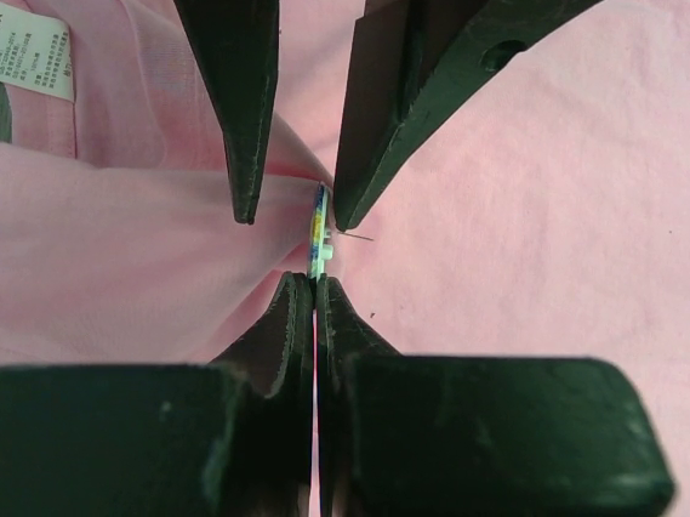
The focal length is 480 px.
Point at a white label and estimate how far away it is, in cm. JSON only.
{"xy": [20, 49], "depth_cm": 19.8}
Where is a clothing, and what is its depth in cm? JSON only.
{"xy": [539, 231], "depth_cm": 26.2}
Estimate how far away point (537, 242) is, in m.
0.261
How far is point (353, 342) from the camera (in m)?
0.091
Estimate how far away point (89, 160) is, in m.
0.198
